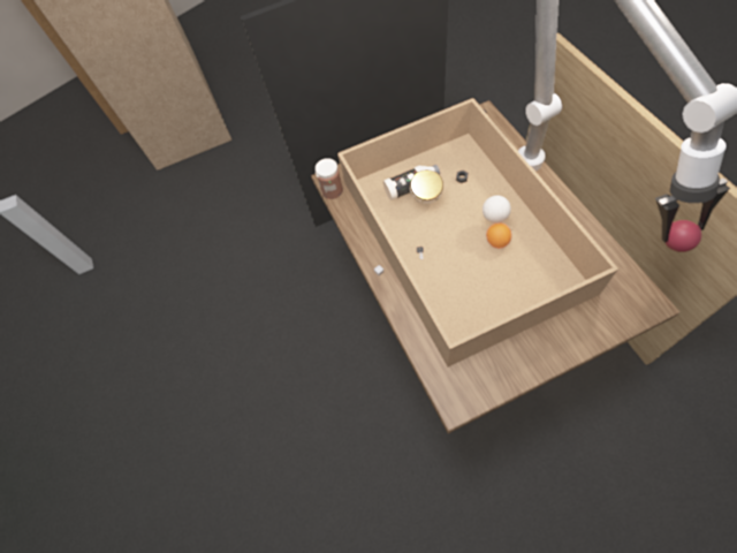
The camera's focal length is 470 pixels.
Seen from the camera, of the can near (426,187) and the ball near (684,236) the further one is the can.
distance from the jar near (329,179) to the can near (426,187) is roughly 0.25 m
The surface at (519,218) sits 1.23 m from the camera.
Between the surface at (402,65) and the surface at (451,234), the nearer to the camera turns out to be the surface at (451,234).
When the bottle near (403,182) and the surface at (651,347) are compared by camera distance, the farther is the surface at (651,347).
The z-distance from the camera to the jar near (329,179) is 1.25 m.
Comparing the surface at (348,4) with the surface at (717,126), the object at greater depth is the surface at (348,4).
